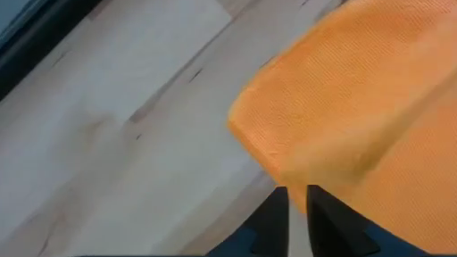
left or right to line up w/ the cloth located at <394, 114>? right
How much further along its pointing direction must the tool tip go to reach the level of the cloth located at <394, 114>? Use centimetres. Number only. 7.4
